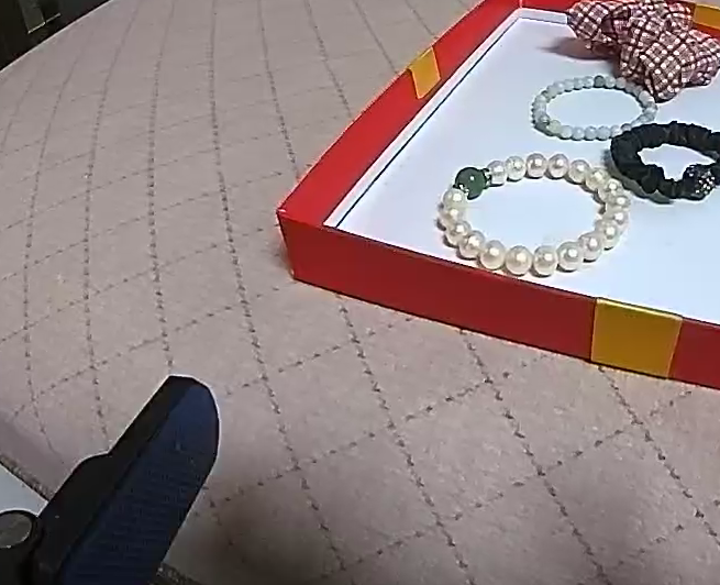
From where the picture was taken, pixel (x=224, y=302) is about twenty-five centimetres away.
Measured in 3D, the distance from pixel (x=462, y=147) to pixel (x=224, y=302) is twelve centimetres.
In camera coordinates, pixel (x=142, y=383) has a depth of twenty-four centimetres.
